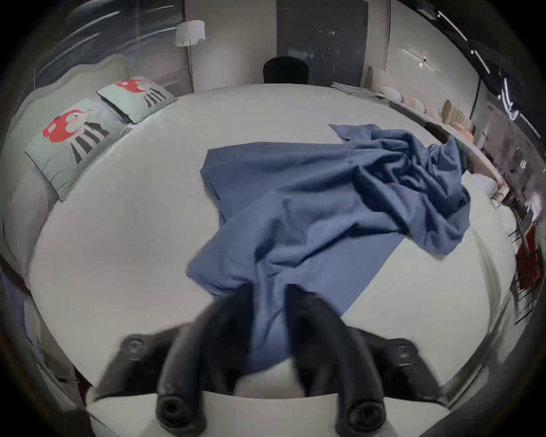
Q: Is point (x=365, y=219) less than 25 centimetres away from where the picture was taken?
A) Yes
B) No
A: A
